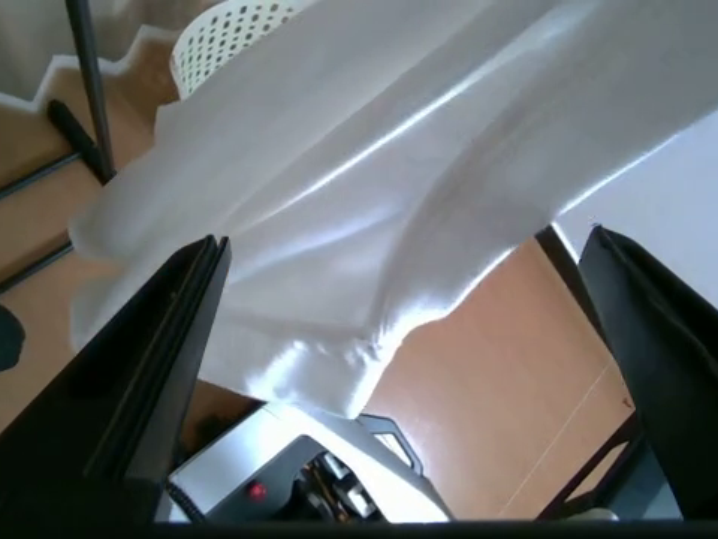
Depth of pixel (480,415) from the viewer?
54.5 in, roughly.
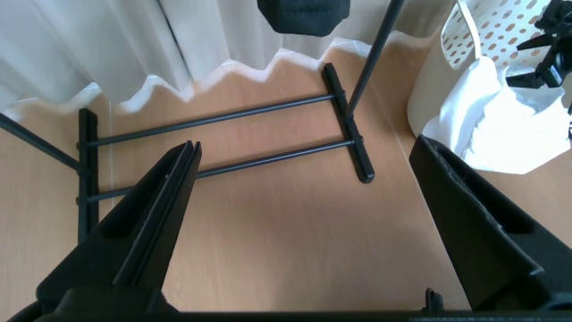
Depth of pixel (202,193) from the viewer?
30.8 in, roughly.
